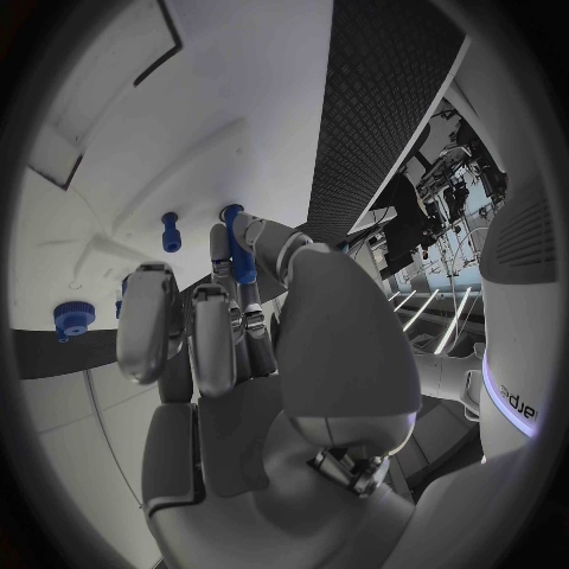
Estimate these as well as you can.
Which of the spot at pixel x=404, y=222 or the spot at pixel x=149, y=229 is the shorter distance from the camera?
Answer:
The spot at pixel x=149, y=229
Which of the spot at pixel x=288, y=197 or the spot at pixel x=352, y=247 is the shorter distance from the camera?
Answer:
The spot at pixel x=288, y=197
Which of the spot at pixel x=264, y=119 or the spot at pixel x=409, y=217 is the shorter distance from the camera?
Answer:
The spot at pixel x=264, y=119
how far apart the spot at pixel x=409, y=217 and the spot at pixel x=149, y=229
(Unit: cm)
Answer:
148.6 centimeters
Where along the depth axis is the spot at pixel x=328, y=209, counting from the camera? (Unit: cm)
Answer:
24.0 centimeters
Using depth, how far is the spot at pixel x=352, y=247 from the spot at pixel x=404, y=222? (Unit: cm)
Answer:
78.9 centimeters
Now find how far the spot at pixel x=264, y=119 is from the spot at pixel x=288, y=197. (Unit: cm)
Answer:
8.4 centimeters
